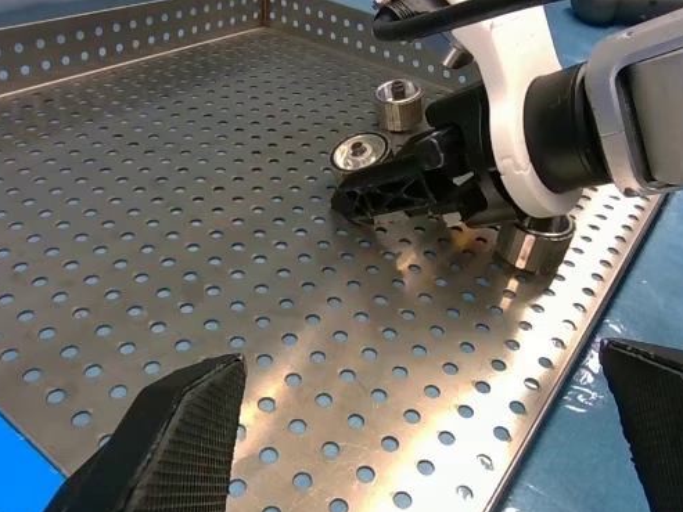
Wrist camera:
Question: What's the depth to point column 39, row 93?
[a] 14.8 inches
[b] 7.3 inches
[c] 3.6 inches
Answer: [a] 14.8 inches

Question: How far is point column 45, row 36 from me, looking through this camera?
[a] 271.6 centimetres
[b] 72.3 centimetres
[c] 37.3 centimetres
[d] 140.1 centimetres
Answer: [c] 37.3 centimetres

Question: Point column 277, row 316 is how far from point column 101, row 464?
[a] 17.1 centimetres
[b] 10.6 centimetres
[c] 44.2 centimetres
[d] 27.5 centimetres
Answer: [a] 17.1 centimetres

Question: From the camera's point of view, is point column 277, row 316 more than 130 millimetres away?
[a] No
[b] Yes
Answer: [b] Yes

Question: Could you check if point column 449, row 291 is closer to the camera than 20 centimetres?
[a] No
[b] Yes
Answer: [a] No

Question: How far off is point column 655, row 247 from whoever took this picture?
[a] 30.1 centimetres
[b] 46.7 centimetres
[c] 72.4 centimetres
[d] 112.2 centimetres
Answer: [a] 30.1 centimetres

